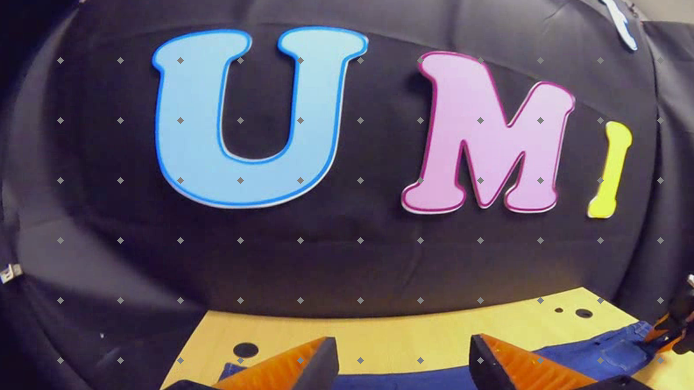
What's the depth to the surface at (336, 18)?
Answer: 0.362 m
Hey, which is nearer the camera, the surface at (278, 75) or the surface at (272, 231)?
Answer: The surface at (278, 75)
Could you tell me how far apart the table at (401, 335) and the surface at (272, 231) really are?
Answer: 0.356 m
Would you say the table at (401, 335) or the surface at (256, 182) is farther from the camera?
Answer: The table at (401, 335)
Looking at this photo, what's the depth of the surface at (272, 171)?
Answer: 0.417 m
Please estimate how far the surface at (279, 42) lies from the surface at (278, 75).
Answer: 0.063 m
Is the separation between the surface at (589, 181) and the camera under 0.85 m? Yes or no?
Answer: Yes
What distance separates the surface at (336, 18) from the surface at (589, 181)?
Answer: 0.644 m
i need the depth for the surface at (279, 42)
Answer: 0.362 m
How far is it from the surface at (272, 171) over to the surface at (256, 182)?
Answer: 0.034 m
